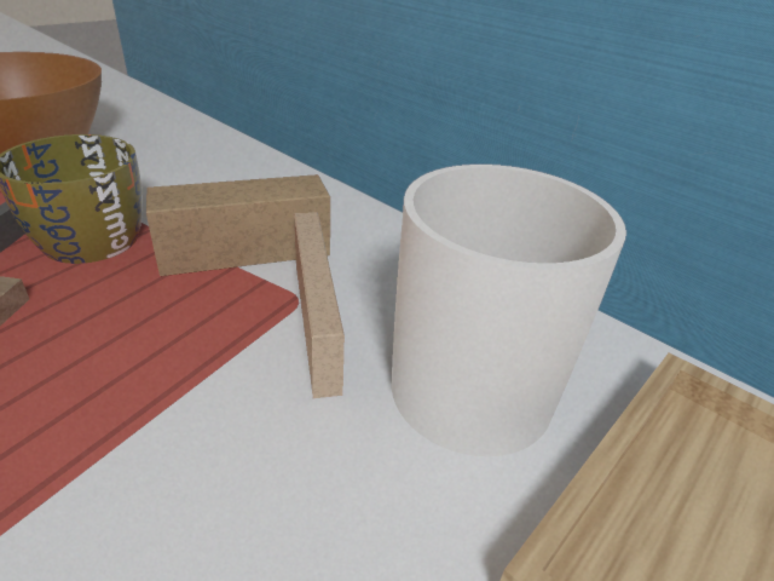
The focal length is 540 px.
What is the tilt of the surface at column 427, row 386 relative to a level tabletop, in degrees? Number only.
88
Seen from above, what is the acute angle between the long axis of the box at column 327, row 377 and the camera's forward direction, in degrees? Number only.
15
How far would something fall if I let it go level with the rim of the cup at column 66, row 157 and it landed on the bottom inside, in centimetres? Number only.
5.2
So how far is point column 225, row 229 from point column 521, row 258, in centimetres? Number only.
16.5
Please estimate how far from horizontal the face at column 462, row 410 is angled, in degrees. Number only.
88
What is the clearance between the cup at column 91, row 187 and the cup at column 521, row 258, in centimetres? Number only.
17.6
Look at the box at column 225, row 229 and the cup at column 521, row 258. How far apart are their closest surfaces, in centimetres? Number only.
9.3
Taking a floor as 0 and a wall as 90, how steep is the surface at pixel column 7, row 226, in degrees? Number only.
90
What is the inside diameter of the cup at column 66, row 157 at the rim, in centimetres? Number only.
6.7
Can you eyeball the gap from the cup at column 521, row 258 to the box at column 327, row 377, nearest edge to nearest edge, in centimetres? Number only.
2.2
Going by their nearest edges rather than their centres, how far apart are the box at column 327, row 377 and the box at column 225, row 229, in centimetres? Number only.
0.7
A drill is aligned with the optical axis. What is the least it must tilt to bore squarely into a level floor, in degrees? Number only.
54
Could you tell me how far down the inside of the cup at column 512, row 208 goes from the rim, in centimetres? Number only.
9.3
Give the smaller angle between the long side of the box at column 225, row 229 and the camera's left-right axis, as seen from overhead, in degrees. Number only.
19
